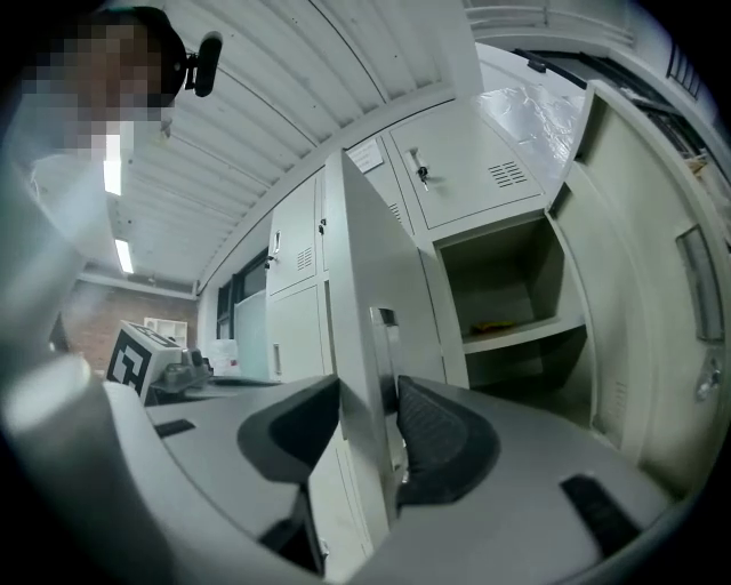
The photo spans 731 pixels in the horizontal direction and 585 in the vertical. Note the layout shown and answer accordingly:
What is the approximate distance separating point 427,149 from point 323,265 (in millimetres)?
431

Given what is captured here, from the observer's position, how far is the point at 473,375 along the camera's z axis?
1.883ft

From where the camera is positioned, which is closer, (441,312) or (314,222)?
(441,312)

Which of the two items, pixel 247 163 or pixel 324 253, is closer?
pixel 324 253

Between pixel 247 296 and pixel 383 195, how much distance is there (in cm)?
307.3

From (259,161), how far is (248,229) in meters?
0.906

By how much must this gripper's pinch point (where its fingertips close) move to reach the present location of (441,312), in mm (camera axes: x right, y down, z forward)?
(139, -18, 195)

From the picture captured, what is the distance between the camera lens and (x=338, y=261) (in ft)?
0.363

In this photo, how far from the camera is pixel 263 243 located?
2.214 metres

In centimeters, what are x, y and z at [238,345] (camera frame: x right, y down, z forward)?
(-223.2, 88.9, 246.4)

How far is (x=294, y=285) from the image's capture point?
21.03 inches

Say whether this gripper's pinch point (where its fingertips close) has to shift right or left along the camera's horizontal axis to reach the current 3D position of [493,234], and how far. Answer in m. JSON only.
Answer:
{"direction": "right", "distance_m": 0.275}

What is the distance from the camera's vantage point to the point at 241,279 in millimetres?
2836

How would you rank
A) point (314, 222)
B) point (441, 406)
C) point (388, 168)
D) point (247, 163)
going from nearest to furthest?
point (441, 406)
point (388, 168)
point (314, 222)
point (247, 163)

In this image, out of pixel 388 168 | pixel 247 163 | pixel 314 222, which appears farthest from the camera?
pixel 247 163

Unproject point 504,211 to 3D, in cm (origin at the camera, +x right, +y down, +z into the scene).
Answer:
(26.0, -15.7, 26.4)

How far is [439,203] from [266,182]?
2054 mm

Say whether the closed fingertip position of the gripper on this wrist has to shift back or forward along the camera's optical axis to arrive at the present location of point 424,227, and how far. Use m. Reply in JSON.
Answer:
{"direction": "forward", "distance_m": 0.237}

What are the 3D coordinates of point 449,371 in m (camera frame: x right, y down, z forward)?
(0.142, 0.139, 0.275)

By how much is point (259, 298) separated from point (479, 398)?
105.96 inches

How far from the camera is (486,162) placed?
0.947 ft

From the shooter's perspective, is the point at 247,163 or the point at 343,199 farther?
the point at 247,163

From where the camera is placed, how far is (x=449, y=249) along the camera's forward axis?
36.2cm

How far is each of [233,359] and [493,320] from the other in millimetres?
2080

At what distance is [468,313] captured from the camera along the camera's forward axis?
0.622 meters

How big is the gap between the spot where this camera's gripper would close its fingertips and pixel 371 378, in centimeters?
1.5

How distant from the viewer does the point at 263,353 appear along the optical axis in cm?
198.5
